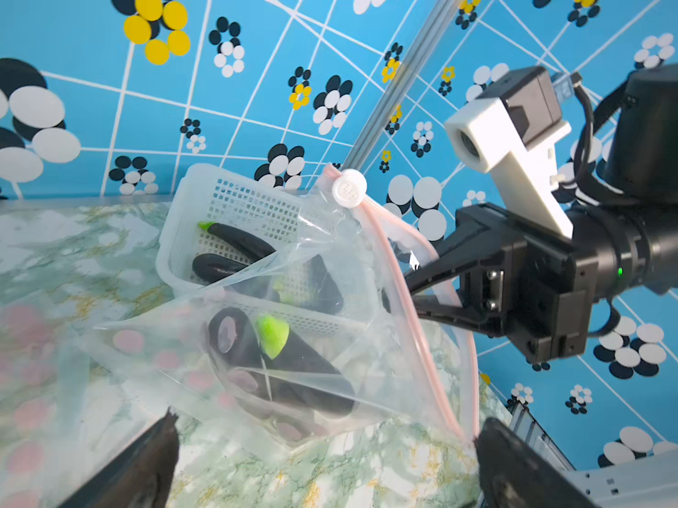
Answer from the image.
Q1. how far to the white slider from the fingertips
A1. From the fingertips, the distance to the white slider comes to 10 centimetres.

